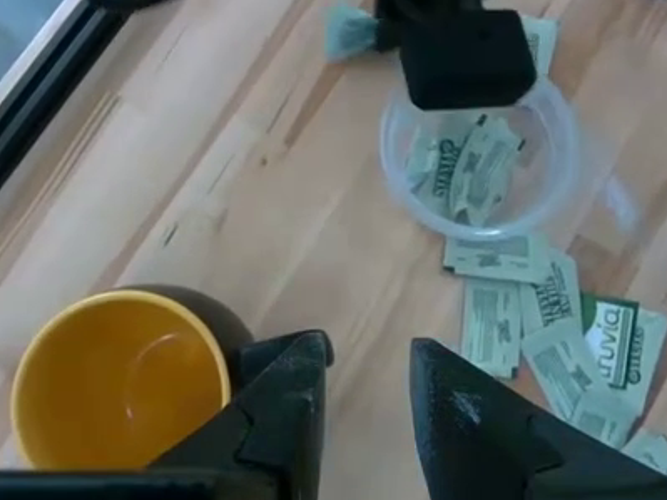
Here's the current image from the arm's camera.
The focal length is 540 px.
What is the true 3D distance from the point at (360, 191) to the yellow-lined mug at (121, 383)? 0.178 meters
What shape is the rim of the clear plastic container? The rim of the clear container is round.
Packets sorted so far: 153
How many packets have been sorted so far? 153 packets
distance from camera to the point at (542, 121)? 0.353 meters
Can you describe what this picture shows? A dark gripper is over a wooden surface with a mug that is yellow inside, a clear round container and a number of small paper packets.
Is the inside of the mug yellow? Yes, it is yellow.
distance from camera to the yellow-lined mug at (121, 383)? 0.280 meters
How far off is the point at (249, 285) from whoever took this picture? 0.327 meters
